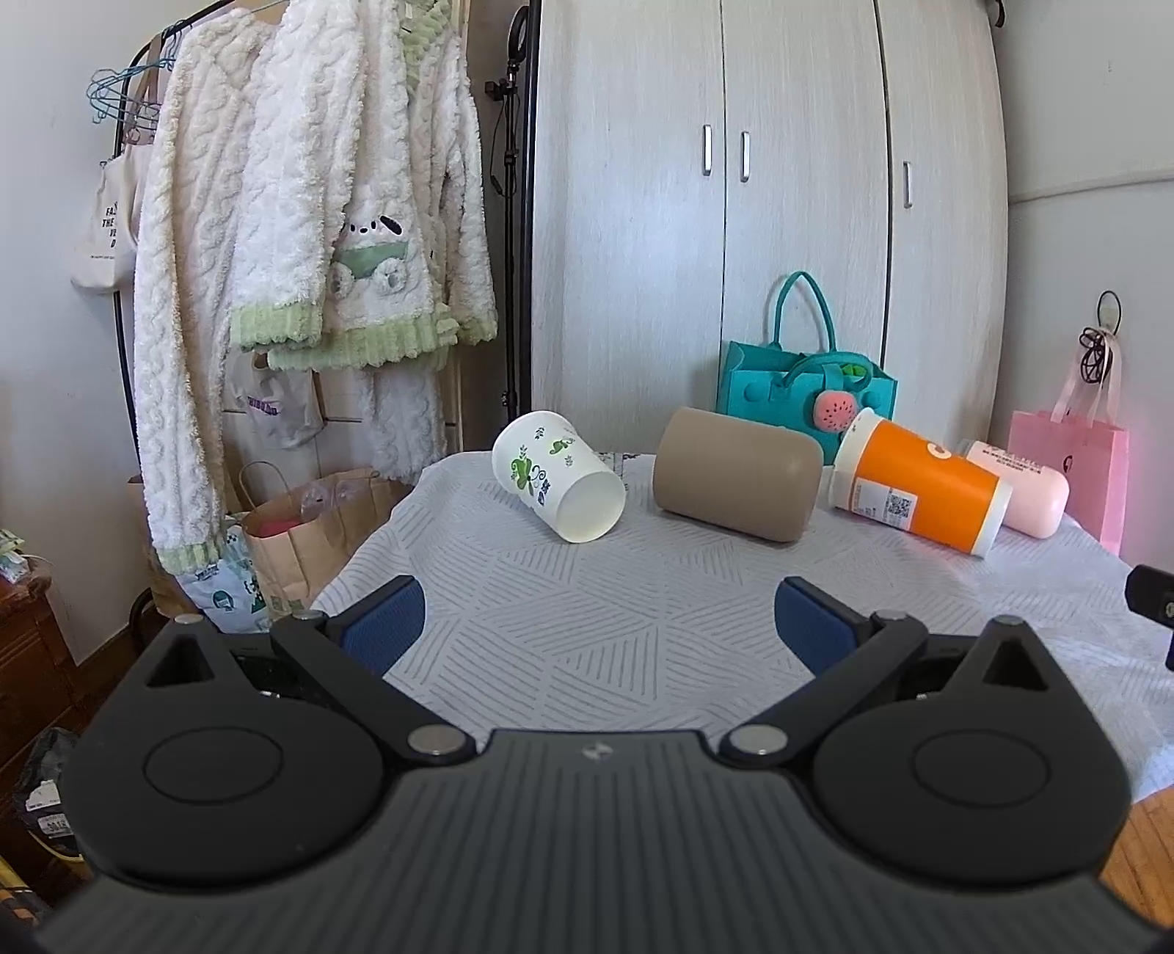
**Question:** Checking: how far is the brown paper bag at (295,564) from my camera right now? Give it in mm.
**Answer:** 856 millimetres

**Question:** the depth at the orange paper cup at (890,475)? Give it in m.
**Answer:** 0.354 metres

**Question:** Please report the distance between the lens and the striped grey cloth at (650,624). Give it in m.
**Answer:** 0.270 metres

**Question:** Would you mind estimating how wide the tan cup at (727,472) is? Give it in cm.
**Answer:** 7.2 centimetres

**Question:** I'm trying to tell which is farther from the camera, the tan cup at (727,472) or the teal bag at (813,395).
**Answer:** The teal bag

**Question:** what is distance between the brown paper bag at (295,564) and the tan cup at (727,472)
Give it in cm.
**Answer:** 81.9 centimetres

